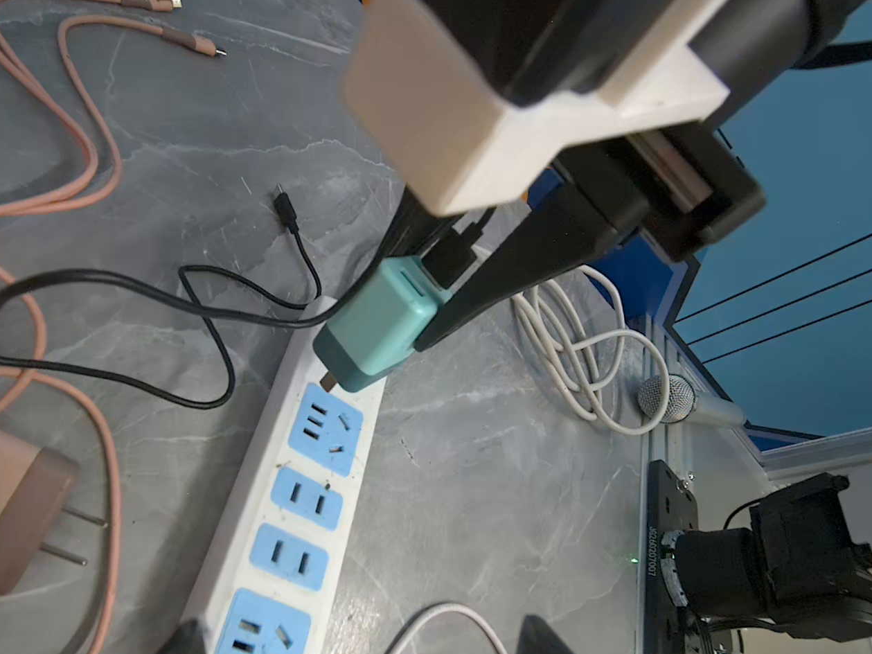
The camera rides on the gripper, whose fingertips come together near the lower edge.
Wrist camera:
The horizontal offset in the image from the tool tip to the teal plug located at 375,329 is 0.3 centimeters right.
Moving straight along its axis, the tool tip reaches the level of the teal plug located at 375,329 after 9.5 centimeters.
From the wrist cam's viewpoint, getting the tool on the teal plug located at 375,329 means going up.
